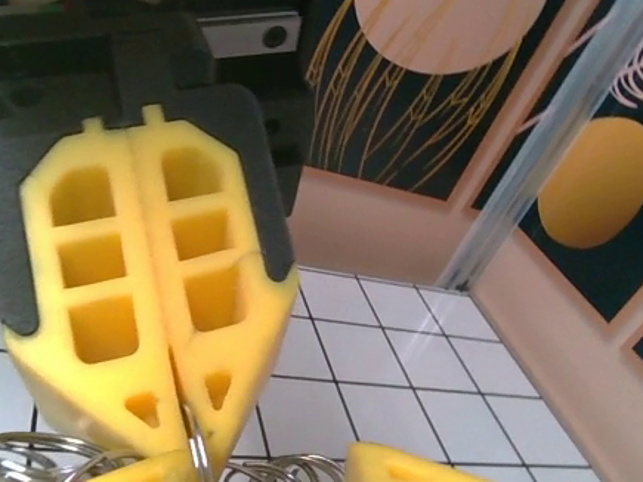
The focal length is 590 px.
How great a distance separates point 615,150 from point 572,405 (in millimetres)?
333

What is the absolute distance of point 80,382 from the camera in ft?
0.291

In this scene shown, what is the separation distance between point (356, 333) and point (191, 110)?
0.631 meters

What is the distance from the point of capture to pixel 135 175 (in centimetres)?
10.3

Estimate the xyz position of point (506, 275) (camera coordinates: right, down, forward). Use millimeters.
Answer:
(279, 54, 920)

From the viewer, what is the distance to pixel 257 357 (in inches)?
3.93

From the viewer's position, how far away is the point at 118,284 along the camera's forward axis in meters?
0.095

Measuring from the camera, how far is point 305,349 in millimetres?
654

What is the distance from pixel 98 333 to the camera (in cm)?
9.8

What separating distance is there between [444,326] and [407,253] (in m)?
0.158

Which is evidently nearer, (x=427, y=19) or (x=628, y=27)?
(x=427, y=19)

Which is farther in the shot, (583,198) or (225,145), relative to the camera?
(583,198)

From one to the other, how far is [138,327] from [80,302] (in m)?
0.010

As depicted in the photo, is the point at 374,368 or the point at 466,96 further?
the point at 466,96

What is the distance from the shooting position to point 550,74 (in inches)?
32.35

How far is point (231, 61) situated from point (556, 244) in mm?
787

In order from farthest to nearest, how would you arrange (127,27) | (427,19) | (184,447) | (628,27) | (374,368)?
(628,27), (427,19), (374,368), (127,27), (184,447)

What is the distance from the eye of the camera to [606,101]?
816 millimetres

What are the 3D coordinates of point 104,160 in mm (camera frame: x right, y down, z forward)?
(-39, -14, 101)

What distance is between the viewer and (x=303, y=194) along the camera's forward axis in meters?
0.824

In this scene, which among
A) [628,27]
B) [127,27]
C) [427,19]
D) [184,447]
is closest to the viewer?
[184,447]

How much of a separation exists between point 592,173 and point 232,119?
0.801m

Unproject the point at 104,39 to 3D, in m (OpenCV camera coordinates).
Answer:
(-0.043, -0.040, 0.112)
